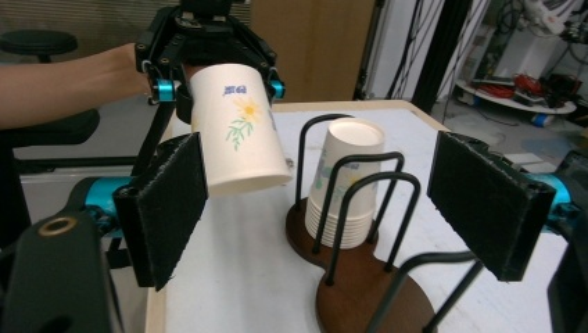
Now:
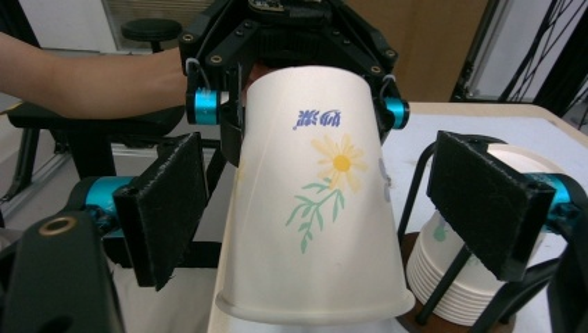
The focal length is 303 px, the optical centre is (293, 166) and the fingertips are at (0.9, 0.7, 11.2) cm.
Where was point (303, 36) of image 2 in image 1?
[215, 44]
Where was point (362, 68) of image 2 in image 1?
[255, 63]
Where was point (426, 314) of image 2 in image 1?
[317, 245]
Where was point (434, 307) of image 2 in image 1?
[321, 238]
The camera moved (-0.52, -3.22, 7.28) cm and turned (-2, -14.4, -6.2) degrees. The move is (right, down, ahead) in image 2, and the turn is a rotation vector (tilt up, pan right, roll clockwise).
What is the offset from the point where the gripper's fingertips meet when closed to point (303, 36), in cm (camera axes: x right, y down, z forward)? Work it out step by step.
Match in image 1: (215, 44)
Lens distortion: small
Without the rotation = (215, 44) rotated by (2, 14.4, 6.2) degrees = (306, 31)
Shift in y = 31 - 36 = -5 px, too small to triangulate
Depth by eye ≈ 17.4 cm
Right of the camera = (x - centre x) · depth / focal length = (303 - 293) · 17.4 / 303 = 0.6 cm
Down from the camera = (y - centre y) · depth / focal length = (36 - 166) · 17.4 / 303 = -7.5 cm
From the fingertips = (right, down, depth) - fingertips = (0.6, -7.5, 17.4) - (0.9, 0.7, 11.2) = (-0.3, -8.2, 6.2) cm
Between the fingers? no
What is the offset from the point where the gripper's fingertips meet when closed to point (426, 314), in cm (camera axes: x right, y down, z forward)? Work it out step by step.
Match in image 1: (317, 245)
Lens distortion: small
Without the rotation = (317, 245) rotated by (2, 14.4, 6.2) degrees = (387, 244)
Shift in y = 244 - 314 = -70 px
Pixels from centre = 244 - 166 = 78 px
Depth = (focal length · move down - pixels from centre · move ahead) / shift = (303 · (-3.22) - 78 · 7.28) / (-70) = (-975.66 - 567.84) / (-70) = -1543.5 / (-70) = 22.1 cm
Right of the camera ≈ 9.8 cm
Down from the camera ≈ 10.9 cm
From the fingertips = (right, down, depth) - fingertips = (9.8, 10.9, 22.1) - (0.9, 0.7, 11.2) = (8.9, 10.2, 10.9) cm
Between the fingers? no
